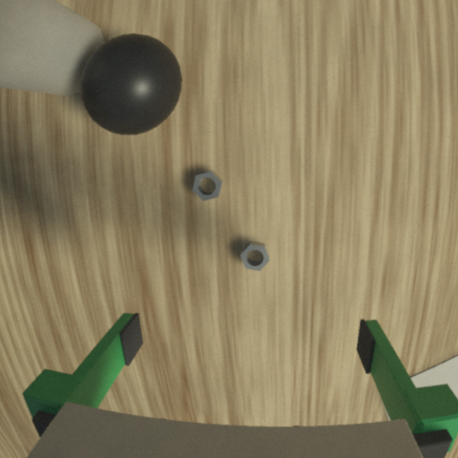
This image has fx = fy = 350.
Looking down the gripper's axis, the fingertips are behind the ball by 1.5 cm.
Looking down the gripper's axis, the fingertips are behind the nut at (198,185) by 6.5 cm.
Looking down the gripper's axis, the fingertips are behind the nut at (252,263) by 6.8 cm.
